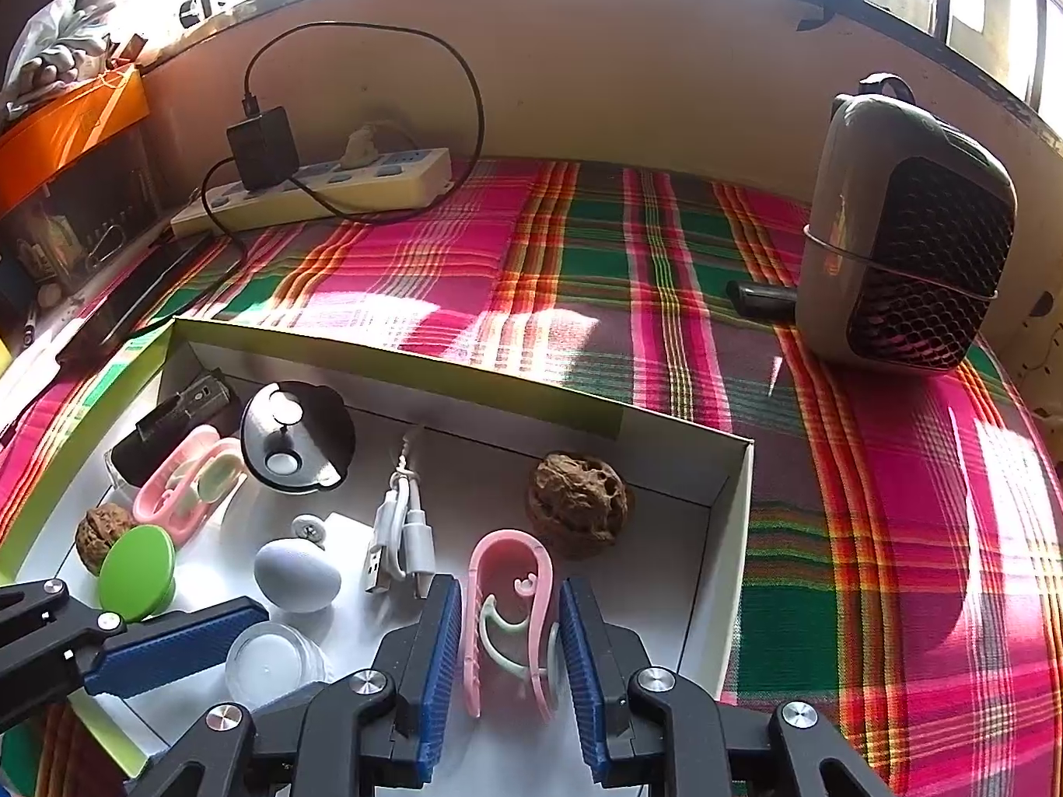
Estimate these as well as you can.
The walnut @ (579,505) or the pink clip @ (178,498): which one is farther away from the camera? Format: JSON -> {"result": "pink clip"}
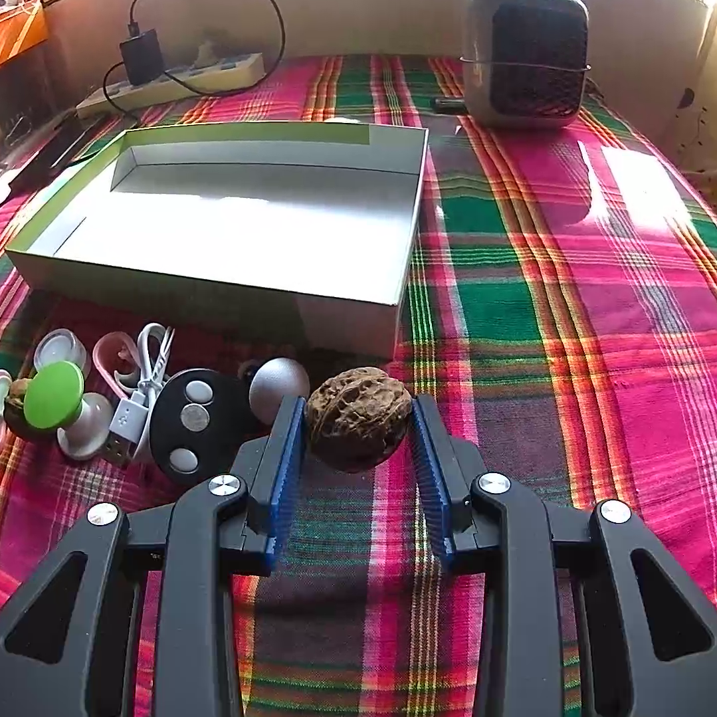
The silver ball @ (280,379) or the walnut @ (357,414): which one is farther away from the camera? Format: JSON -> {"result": "silver ball"}
